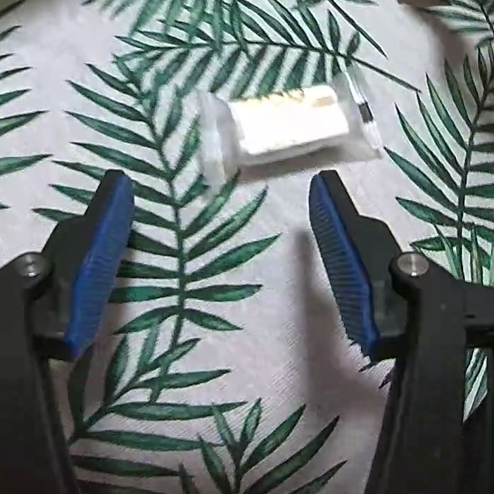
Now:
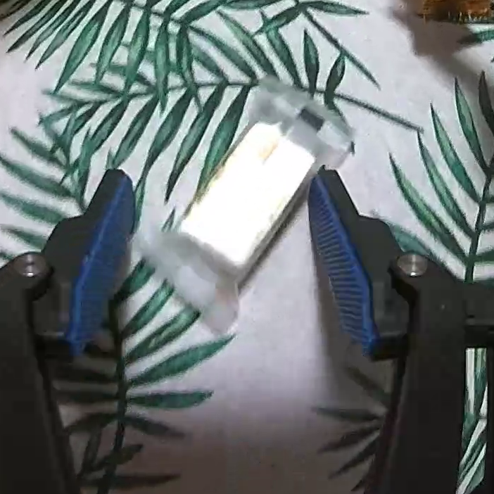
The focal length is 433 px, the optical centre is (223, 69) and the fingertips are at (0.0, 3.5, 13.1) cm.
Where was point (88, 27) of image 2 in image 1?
out of view
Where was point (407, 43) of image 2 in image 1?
[408, 29]
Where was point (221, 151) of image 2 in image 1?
[266, 91]
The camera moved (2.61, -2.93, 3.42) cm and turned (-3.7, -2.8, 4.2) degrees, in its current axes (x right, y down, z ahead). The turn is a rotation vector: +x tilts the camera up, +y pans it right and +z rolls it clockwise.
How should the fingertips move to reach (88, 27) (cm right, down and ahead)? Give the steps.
In image 1: out of view, so can't triangulate
Depth ~ 15.5 cm
Right of the camera ~ -5.0 cm
Down from the camera ~ -1.5 cm
Offset = (right, down, depth) - fingertips = (-5.0, -1.5, 15.5) - (0.0, 3.5, 13.1) = (-5.0, -5.0, 2.4) cm
Between the fingers? no
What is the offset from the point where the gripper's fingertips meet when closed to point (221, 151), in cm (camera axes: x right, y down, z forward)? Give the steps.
In image 1: (266, 91)
Lens distortion: small
Without the rotation = (266, 91) rotated by (3.7, 2.8, -4.2) degrees = (288, 59)
Disparity in y = 59 - 151 = -92 px
Pixels from centre = 59 - 69 = -10 px
Depth = (focal length * move down - pixels from centre * move ahead) / disparity = (433 * (-2.93) - (-10) * 3.42) / (-92) = (-1268.69 - (-34.2)) / (-92) = -1234.49 / (-92) = 13.4 cm
Right of the camera = (x - centre x) * depth / focal length = (221 - 223) * 13.4 / 433 = -0.1 cm
Down from the camera = (y - centre y) * depth / focal length = (151 - 69) * 13.4 / 433 = 2.5 cm
Offset = (right, down, depth) - fingertips = (-0.1, 2.5, 13.4) - (0.0, 3.5, 13.1) = (-0.1, -1.0, 0.3) cm
Between the fingers? maybe
